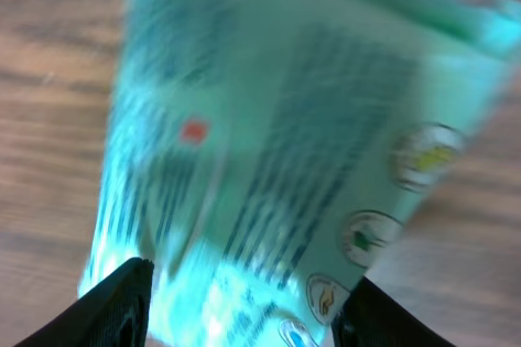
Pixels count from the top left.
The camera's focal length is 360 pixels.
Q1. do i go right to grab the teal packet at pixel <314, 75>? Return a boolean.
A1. True

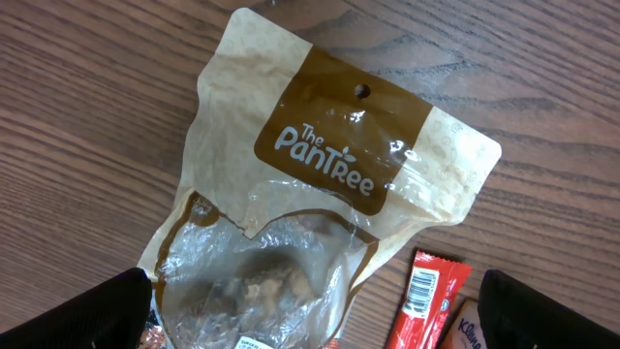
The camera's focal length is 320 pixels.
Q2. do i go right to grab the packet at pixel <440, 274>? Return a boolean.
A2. True

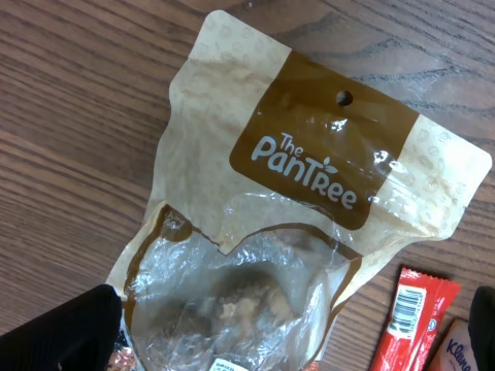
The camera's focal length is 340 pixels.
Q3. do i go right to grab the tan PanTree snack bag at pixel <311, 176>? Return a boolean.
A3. True

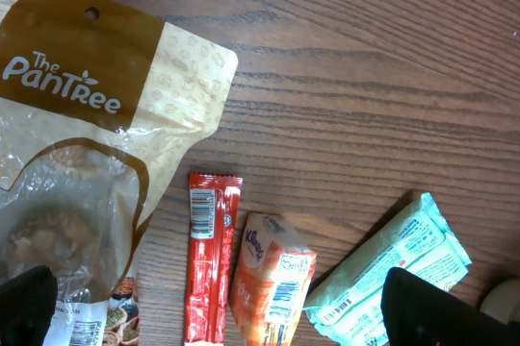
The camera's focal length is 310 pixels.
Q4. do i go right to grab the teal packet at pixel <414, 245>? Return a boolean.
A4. True

